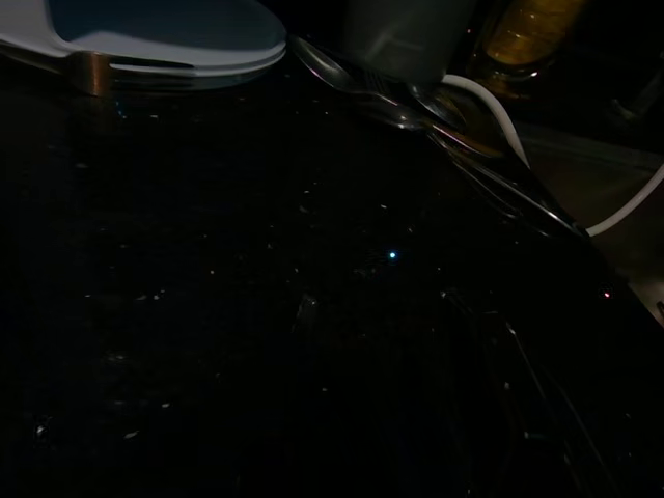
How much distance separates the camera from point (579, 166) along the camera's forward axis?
1.522 ft

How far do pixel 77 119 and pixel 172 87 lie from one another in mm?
61

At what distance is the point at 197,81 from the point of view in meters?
0.256

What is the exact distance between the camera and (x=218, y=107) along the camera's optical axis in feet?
0.832

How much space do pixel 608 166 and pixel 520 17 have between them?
0.194 metres

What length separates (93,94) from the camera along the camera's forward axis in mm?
224

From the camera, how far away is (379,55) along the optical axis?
1.141 ft

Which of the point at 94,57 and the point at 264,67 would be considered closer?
the point at 94,57

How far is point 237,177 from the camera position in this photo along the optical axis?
0.178m

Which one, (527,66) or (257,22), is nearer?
(257,22)

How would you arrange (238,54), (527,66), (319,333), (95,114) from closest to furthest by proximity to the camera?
(319,333) < (95,114) < (238,54) < (527,66)

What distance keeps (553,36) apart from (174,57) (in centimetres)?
35.7

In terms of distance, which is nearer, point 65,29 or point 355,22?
point 65,29

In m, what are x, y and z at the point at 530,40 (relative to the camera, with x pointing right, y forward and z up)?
(0.191, 0.412, 0.203)

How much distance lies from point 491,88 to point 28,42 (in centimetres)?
38.5

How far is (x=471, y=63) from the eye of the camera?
1.425 feet

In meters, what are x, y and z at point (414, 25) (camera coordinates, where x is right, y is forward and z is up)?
(0.062, 0.334, 0.177)

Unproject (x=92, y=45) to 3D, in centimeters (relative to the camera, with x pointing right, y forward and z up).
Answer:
(-13.0, 22.6, 10.9)

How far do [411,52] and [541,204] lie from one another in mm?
190

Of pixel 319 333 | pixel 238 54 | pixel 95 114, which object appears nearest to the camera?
pixel 319 333

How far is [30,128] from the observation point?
194 mm

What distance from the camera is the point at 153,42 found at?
0.255 m

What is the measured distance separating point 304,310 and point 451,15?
0.305m
